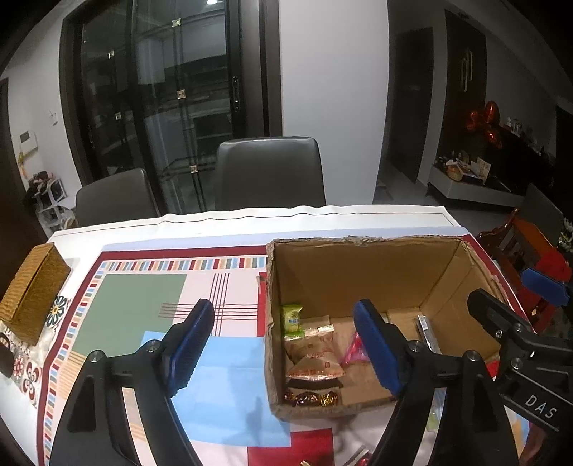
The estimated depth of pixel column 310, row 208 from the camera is 0.536 meters.
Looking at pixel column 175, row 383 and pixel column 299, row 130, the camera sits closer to pixel column 175, row 383.
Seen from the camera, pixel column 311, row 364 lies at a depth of 0.210 meters.
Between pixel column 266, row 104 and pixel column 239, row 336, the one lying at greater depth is pixel column 266, row 104.
